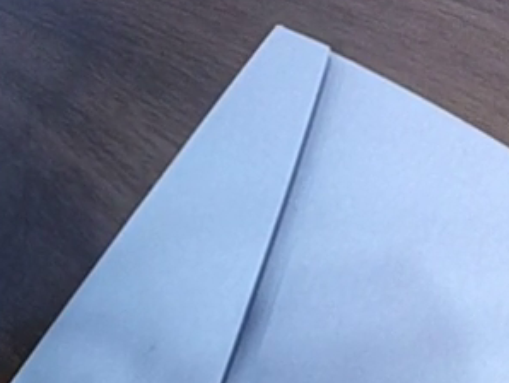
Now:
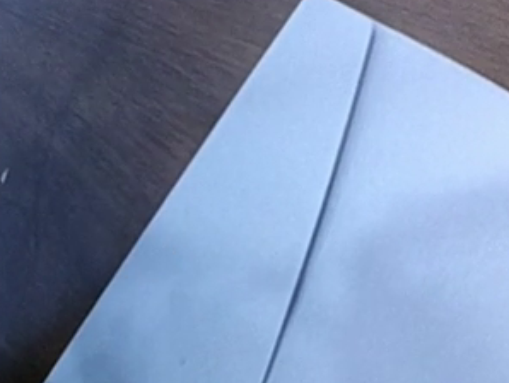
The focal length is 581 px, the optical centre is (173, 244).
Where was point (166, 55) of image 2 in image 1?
[174, 59]
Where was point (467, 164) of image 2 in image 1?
[461, 168]
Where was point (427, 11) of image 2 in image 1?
[426, 40]
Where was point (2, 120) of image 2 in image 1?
out of view
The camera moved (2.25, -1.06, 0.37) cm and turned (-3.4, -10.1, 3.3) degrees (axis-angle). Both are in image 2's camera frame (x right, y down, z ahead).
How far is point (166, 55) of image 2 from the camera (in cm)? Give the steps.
Same point in image 1: (174, 59)
Lens distortion: too large to triangulate
Depth by eye ≈ 12.7 cm
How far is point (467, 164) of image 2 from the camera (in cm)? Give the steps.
Same point in image 1: (461, 168)
Lens distortion: too large to triangulate
Depth by eye ≈ 8.2 cm
